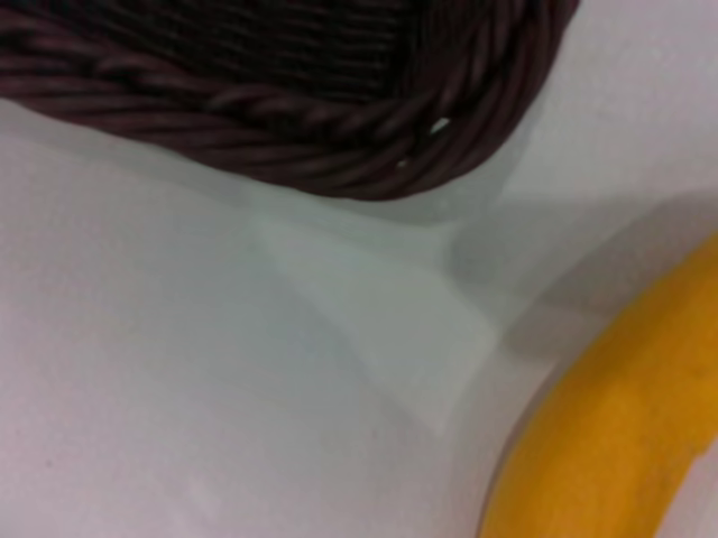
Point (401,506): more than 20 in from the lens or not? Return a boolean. False
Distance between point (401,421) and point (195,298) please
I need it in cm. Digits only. 8.6
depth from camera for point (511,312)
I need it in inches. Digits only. 9.8
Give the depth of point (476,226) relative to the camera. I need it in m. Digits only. 0.249
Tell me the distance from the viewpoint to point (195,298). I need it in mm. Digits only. 243
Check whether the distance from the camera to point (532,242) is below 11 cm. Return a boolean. False
